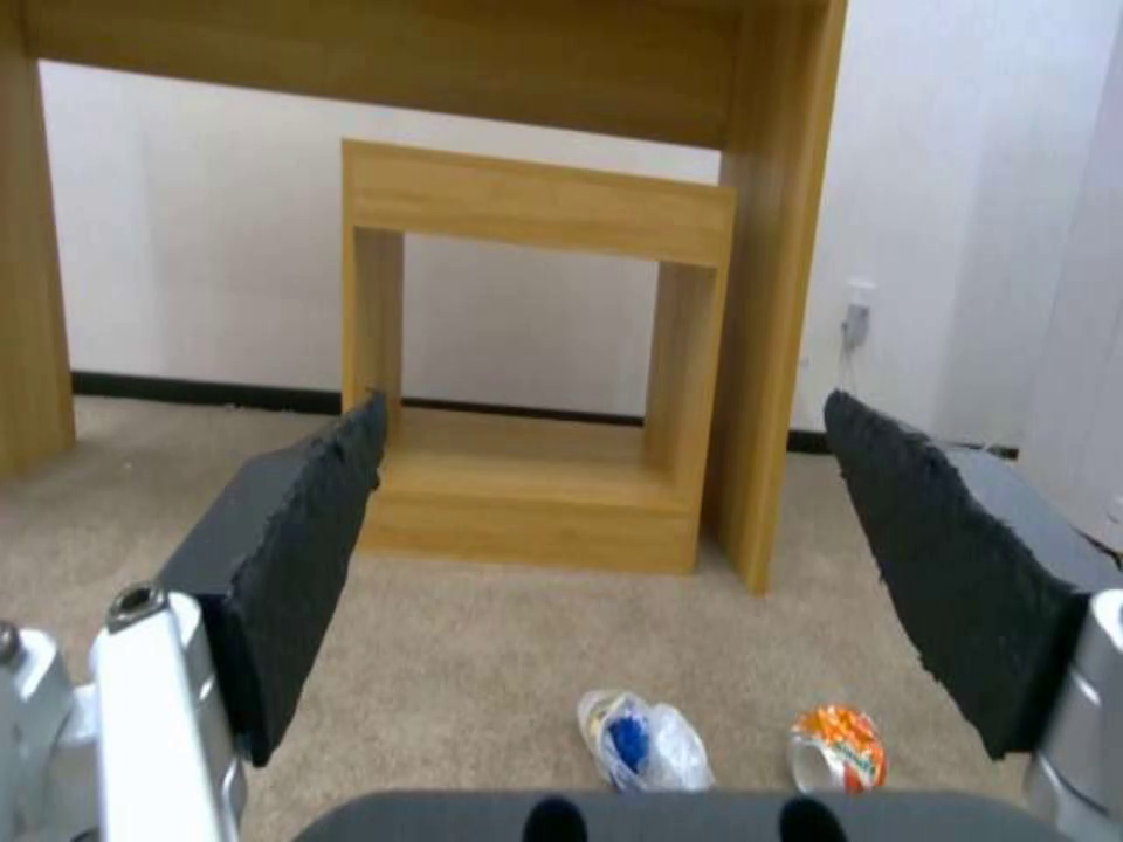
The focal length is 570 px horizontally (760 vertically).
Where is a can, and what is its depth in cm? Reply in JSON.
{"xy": [836, 752], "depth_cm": 55.6}
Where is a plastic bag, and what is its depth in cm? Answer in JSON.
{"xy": [645, 746], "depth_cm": 52.5}
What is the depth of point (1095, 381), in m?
1.079
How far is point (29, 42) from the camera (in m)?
1.012
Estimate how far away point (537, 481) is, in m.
0.948
